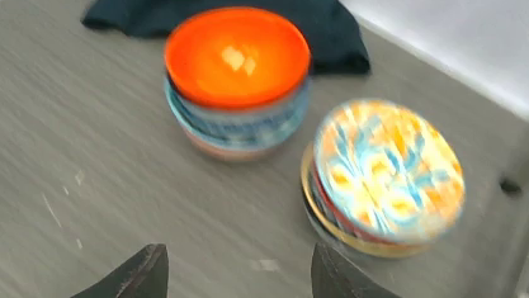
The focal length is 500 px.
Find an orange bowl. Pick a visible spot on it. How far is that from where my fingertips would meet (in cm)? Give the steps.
Where the fingertips would meet: pixel (238, 257), depth ≈ 14.9 cm
Orange bowl: pixel (234, 58), depth ≈ 41.9 cm
Forward = object depth − fingertip depth = 41.9 − 14.9 = 27.0 cm
Right of the fingertips ≈ -0.8 cm
Down from the fingertips ≈ -13.4 cm
Distance = √(forward² + right² + down²) = √(27.0² + (-0.8)² + (-13.4)²) = 30.2 cm
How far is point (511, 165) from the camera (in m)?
0.51
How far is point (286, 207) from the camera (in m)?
0.46
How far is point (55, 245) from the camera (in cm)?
42.1
